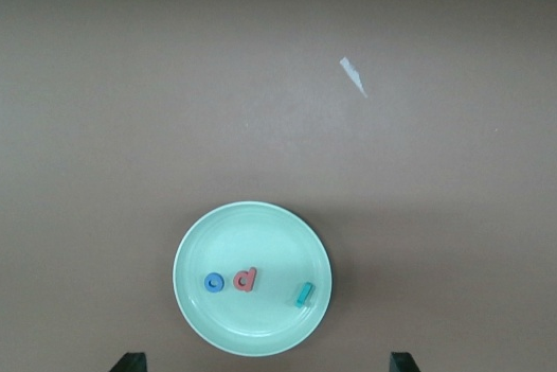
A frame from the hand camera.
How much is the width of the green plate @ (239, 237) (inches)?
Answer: My estimate is 7.8 inches.
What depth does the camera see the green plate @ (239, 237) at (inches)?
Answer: Depth: 20.6 inches.
